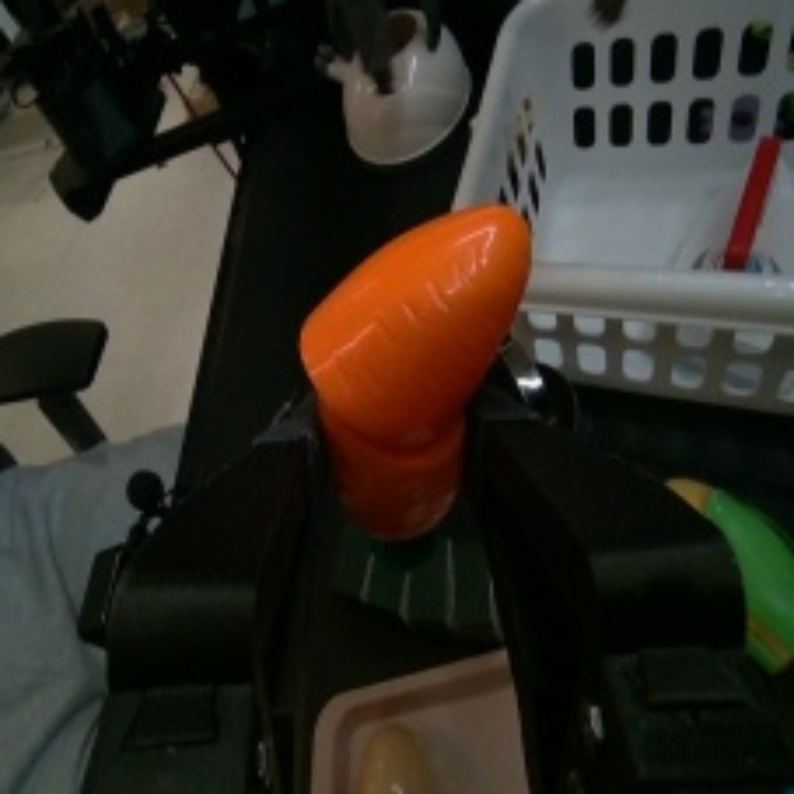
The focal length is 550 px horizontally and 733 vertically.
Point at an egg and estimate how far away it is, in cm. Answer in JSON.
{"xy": [393, 760], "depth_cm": 26.0}
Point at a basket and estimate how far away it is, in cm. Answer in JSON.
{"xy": [624, 141], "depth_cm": 41.2}
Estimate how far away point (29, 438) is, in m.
1.607
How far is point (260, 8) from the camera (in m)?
0.718
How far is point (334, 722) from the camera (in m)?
0.299
